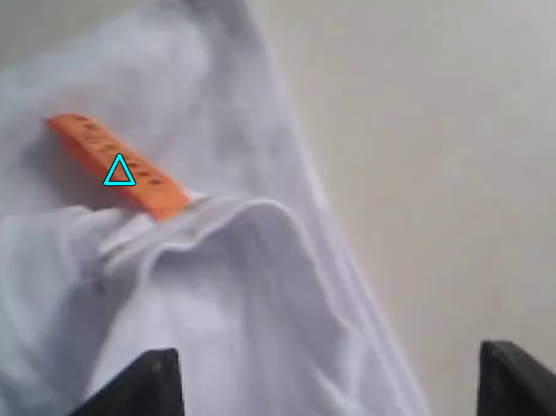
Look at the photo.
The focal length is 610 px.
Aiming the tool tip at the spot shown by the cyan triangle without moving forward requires 2.6 inches to the left and 0.8 inches up.
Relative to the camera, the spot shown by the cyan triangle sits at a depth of 7.6 inches.
